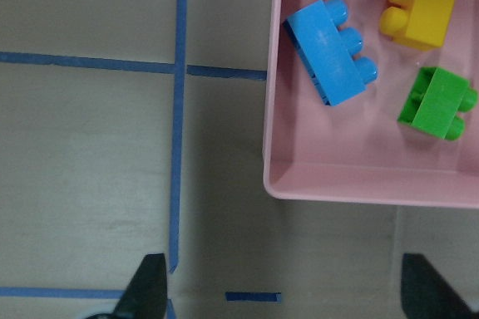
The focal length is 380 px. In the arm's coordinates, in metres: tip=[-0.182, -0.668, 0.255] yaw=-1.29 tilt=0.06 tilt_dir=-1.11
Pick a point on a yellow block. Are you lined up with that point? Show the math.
Yellow block: at (416, 23)
Going straight down, the gripper lands at: (263, 184)
Error right in the image: about 0.152 m
Error up in the image: about 0.128 m
Image right, in the arm's axes = (cos(yaw), sin(yaw)) = (cos(-1.29), sin(-1.29)) = (0.277, -0.961)
Image up, in the arm's axes = (-sin(yaw), cos(yaw)) = (0.961, 0.277)
Move = error right * image right + error up * image up = 0.152 * (0.277, -0.961) + 0.128 * (0.961, 0.277) = (0.165, -0.111) m
Goal = tip + move = (-0.182, -0.668) + (0.165, -0.111) = (-0.017, -0.779) m
Length of the move = sqrt(0.165^2 + (-0.111)^2) = 0.199 m
Lined up (within 0.02 m)? 0.199 >= 0.02, so no
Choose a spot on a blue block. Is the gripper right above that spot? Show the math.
Blue block: at (325, 48)
Going straight down, the gripper lands at: (263, 184)
Error right in the image: about 0.067 m
Error up in the image: about 0.106 m
Image right, in the arm's axes = (cos(yaw), sin(yaw)) = (cos(-1.29), sin(-1.29)) = (0.277, -0.961)
Image up, in the arm's axes = (-sin(yaw), cos(yaw)) = (0.961, 0.277)
Move = error right * image right + error up * image up = 0.067 * (0.277, -0.961) + 0.106 * (0.961, 0.277) = (0.120, -0.035) m
Goal = tip + move = (-0.182, -0.668) + (0.120, -0.035) = (-0.062, -0.703) m
Length of the move = sqrt(0.120^2 + (-0.035)^2) = 0.125 m
Lined up (within 0.02 m)? 0.125 >= 0.02, so no
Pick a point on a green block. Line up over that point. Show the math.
Green block: at (440, 94)
Going straight down, the gripper lands at: (263, 184)
Error right in the image: about 0.180 m
Error up in the image: about 0.061 m
Image right, in the arm's axes = (cos(yaw), sin(yaw)) = (cos(-1.29), sin(-1.29)) = (0.277, -0.961)
Image up, in the arm's axes = (-sin(yaw), cos(yaw)) = (0.961, 0.277)
Move = error right * image right + error up * image up = 0.180 * (0.277, -0.961) + 0.061 * (0.961, 0.277) = (0.108, -0.156) m
Goal = tip + move = (-0.182, -0.668) + (0.108, -0.156) = (-0.074, -0.824) m
Length of the move = sqrt(0.108^2 + (-0.156)^2) = 0.190 m
Already lined up (within 0.02 m)? 0.190 >= 0.02, so no
